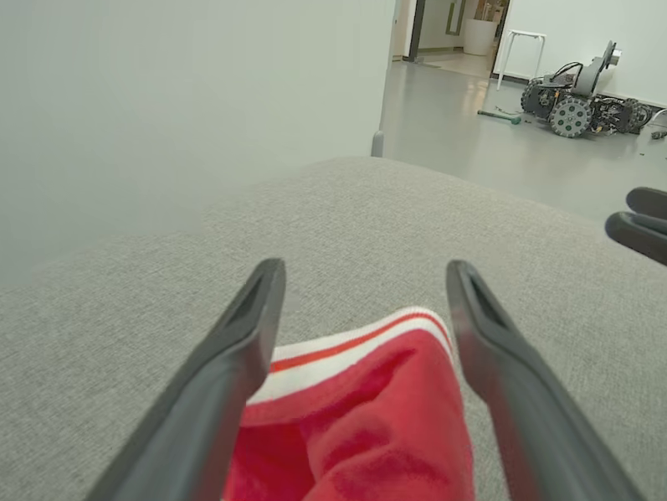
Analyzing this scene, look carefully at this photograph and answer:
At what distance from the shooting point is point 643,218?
13.1cm

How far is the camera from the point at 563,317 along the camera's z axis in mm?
271

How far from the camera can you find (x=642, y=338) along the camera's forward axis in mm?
259

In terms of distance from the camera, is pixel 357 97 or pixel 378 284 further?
pixel 357 97

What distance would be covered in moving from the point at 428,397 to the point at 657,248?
88 millimetres

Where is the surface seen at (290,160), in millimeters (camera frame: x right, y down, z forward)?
(-87, -184, 839)

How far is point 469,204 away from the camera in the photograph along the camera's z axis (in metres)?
0.43

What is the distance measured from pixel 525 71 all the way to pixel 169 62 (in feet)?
10.12

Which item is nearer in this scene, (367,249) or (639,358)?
(639,358)

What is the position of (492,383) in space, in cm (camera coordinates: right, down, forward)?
(3.0, 2.5, 7.7)

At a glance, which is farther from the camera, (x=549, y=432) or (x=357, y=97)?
(x=357, y=97)

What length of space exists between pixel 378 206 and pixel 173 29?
396 mm

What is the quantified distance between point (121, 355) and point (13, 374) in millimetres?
46

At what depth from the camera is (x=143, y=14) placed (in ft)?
1.71

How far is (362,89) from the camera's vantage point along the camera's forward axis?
3.092ft

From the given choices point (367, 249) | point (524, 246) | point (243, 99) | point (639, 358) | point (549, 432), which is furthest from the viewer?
point (243, 99)

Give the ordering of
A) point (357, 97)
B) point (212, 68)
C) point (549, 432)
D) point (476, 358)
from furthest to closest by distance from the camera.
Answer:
point (357, 97), point (212, 68), point (476, 358), point (549, 432)

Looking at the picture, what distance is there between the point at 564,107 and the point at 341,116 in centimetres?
239.8

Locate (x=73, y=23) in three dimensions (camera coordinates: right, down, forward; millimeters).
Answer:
(-295, -258, 465)

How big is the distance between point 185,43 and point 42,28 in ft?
0.59

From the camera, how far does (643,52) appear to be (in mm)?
2653

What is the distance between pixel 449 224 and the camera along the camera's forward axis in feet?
1.27

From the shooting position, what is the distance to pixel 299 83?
0.78m
